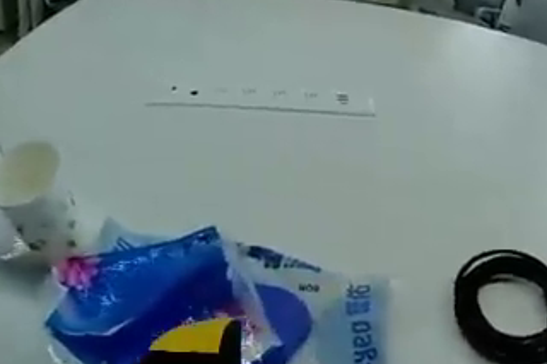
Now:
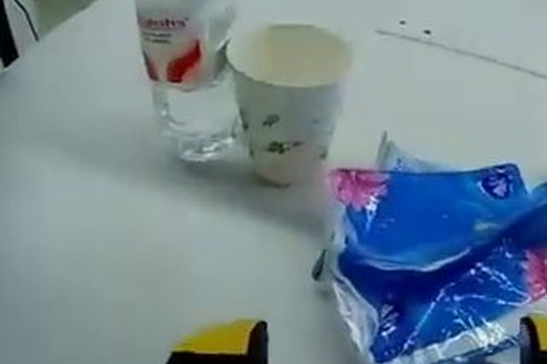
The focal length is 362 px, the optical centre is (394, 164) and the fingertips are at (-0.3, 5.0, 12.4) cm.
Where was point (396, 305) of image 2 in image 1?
[109, 362]
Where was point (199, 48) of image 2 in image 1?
out of view
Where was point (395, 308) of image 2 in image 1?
out of view
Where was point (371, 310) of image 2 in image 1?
out of view
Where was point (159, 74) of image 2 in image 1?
out of view
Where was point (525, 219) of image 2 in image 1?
[186, 281]
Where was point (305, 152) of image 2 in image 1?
[53, 246]
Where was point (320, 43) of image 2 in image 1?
[41, 159]
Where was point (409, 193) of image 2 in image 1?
[112, 271]
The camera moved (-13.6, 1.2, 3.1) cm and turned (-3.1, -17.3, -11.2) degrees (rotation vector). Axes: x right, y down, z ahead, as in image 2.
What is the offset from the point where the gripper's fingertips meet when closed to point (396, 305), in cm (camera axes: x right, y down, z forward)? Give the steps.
In image 1: (109, 362)
Lens distortion: too large to triangulate
Estimated depth ≈ 15.0 cm
Right of the camera ≈ 0.1 cm
Down from the camera ≈ 6.2 cm
Offset = (right, down, depth) - fingertips = (0.1, 6.2, 15.0) - (-0.3, 5.0, 12.4) = (0.4, 1.2, 2.6) cm
Between the fingers? no
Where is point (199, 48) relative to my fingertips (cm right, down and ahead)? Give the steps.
In image 1: out of view, so can't triangulate
Estimated depth ≈ 15.9 cm
Right of the camera ≈ -10.0 cm
Down from the camera ≈ -6.0 cm
Offset = (right, down, depth) - fingertips = (-10.0, -6.0, 15.9) - (-0.3, 5.0, 12.4) = (-9.7, -11.0, 3.5) cm
Between the fingers? no
